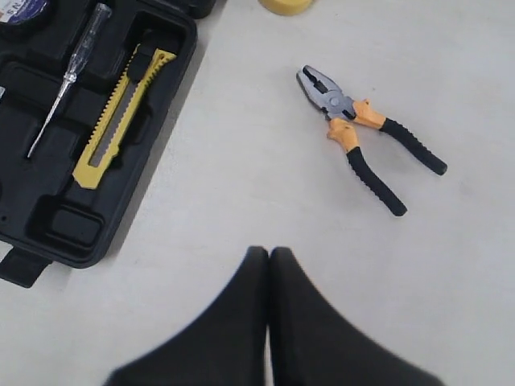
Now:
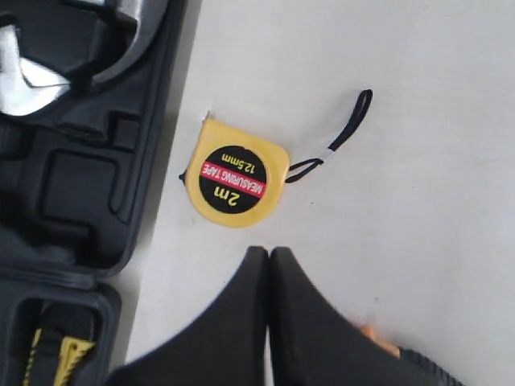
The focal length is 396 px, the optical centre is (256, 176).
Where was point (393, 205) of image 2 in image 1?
[395, 26]
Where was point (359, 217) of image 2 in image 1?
[369, 29]
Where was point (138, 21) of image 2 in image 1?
out of view
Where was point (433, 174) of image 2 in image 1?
[426, 12]
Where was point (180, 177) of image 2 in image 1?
out of view
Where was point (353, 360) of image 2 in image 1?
on the gripper
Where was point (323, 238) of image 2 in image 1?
[342, 38]
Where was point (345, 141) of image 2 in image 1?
out of view
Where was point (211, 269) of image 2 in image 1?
[259, 42]
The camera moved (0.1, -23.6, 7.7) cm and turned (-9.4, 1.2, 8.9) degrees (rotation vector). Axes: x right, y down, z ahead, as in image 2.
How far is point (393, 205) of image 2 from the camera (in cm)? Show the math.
Same point in image 1: (395, 26)
Lens distortion: small
Without the rotation = (395, 26) rotated by (9.4, -1.2, -8.9) degrees = (365, -74)
Parallax in y = -74 - 205 = -279 px
Pixels from centre = -74 - 176 = -250 px
Depth = (focal length · move down - pixels from centre · move ahead) / parallax = (396 · (-23.6) - (-250) · 7.7) / (-279) = (-9345.6 - (-1925)) / (-279) = -7420.6 / (-279) = 26.6 cm
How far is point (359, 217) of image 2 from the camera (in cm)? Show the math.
Same point in image 1: (369, 29)
Lens distortion: small
Without the rotation = (369, 29) rotated by (9.4, -1.2, -8.9) degrees = (338, -66)
Parallax in y = -66 - 217 = -283 px
Pixels from centre = -66 - 176 = -242 px
Depth = (focal length · move down - pixels from centre · move ahead) / parallax = (396 · (-23.6) - (-242) · 7.7) / (-283) = (-9345.6 - (-1863.4)) / (-283) = -7482.2 / (-283) = 26.4 cm
